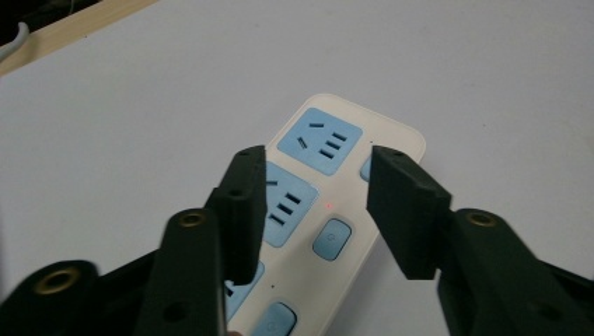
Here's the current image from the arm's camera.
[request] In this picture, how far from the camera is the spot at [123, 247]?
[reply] The camera sees the spot at [123, 247] at a depth of 16.9 cm.
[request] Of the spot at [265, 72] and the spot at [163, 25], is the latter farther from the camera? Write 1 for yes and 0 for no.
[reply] 1
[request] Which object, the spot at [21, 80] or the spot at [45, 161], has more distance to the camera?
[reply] Checking the spot at [21, 80] against the spot at [45, 161], the farther from the camera turns out to be the spot at [21, 80].
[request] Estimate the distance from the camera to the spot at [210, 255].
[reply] The depth at the spot at [210, 255] is 6.4 cm.
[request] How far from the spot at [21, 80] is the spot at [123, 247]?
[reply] The estimated distance from the spot at [21, 80] to the spot at [123, 247] is 19.9 cm.
